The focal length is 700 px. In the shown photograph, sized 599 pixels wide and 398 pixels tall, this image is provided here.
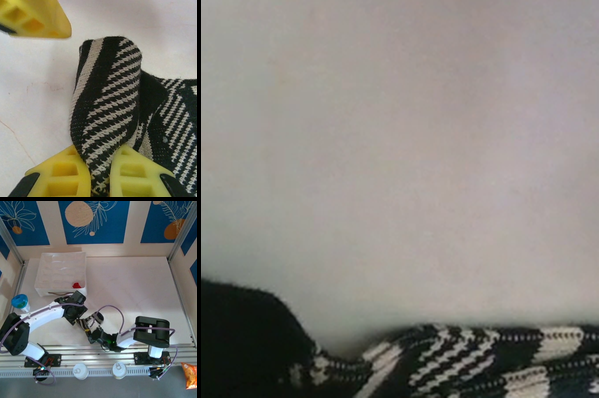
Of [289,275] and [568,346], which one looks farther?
[568,346]

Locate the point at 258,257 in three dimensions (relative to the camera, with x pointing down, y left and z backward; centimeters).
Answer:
(1.2, 2.9, -13.8)

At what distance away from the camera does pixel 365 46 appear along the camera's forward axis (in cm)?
13.0

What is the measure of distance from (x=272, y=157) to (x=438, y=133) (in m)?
0.03

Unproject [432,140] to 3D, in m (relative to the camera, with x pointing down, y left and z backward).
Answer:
(-0.012, -0.006, -0.143)

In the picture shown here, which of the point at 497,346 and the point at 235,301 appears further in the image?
the point at 497,346

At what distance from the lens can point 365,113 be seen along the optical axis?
135 mm

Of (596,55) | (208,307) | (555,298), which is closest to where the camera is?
(208,307)

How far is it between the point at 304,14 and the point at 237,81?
0.02 metres

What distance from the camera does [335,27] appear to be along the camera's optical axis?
12.7 cm

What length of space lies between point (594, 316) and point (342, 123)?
0.09m

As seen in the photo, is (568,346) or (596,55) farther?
(568,346)

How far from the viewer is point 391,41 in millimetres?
132

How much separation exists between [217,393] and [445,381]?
0.06 meters

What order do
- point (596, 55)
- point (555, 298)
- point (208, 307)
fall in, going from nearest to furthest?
point (208, 307), point (596, 55), point (555, 298)

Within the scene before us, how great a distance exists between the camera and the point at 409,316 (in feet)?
0.51

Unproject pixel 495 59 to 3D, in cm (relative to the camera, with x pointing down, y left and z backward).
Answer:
(-2.8, -1.9, -14.1)

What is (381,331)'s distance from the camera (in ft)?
0.51

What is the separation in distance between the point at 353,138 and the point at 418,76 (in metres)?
0.02

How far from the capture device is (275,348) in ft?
0.43

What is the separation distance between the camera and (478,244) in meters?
0.16

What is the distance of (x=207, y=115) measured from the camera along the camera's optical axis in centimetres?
12.4
